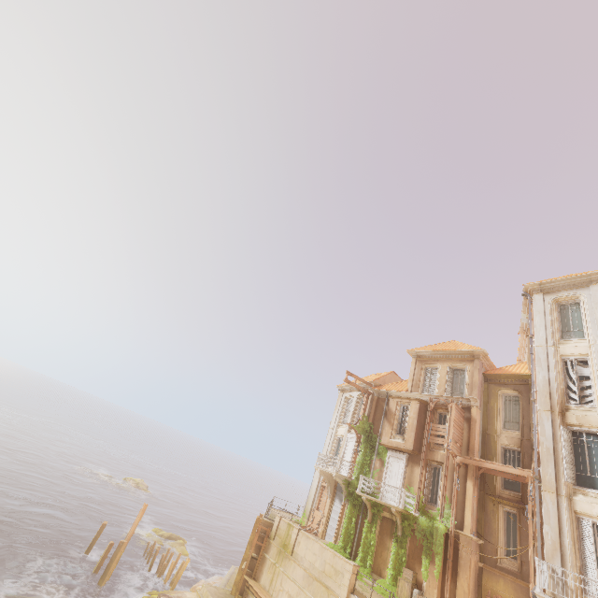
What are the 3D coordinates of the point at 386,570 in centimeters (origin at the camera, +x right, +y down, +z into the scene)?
(566, 1757, 1936)

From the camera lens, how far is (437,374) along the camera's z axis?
25.2m

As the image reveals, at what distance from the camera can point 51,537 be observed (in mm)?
27812

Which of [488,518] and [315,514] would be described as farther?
[315,514]

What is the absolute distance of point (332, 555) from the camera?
17344 millimetres

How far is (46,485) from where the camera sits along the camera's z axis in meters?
40.0

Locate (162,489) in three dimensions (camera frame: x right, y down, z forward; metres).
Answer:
(-30.16, 41.89, 65.88)

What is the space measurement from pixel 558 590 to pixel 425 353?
16.0m

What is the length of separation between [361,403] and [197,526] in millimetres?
41245

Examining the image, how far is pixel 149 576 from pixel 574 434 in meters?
36.5

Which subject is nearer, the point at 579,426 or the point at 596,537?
the point at 596,537

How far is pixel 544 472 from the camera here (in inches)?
571

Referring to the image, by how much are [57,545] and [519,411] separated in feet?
133

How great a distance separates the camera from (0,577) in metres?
20.2

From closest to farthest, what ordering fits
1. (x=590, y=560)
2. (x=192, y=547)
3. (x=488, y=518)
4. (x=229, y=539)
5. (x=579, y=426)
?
(x=590, y=560), (x=579, y=426), (x=488, y=518), (x=192, y=547), (x=229, y=539)

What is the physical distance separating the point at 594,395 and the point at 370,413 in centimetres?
1545

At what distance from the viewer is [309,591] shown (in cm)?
1705

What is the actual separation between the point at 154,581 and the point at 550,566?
3096 centimetres

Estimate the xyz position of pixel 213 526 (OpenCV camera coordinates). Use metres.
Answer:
(-15.32, 40.78, 53.59)

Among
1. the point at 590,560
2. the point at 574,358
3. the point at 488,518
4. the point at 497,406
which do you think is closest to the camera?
the point at 590,560

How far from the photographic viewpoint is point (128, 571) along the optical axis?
90.4 ft

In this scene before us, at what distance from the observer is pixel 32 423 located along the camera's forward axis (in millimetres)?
78500

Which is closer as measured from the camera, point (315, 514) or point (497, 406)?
point (497, 406)
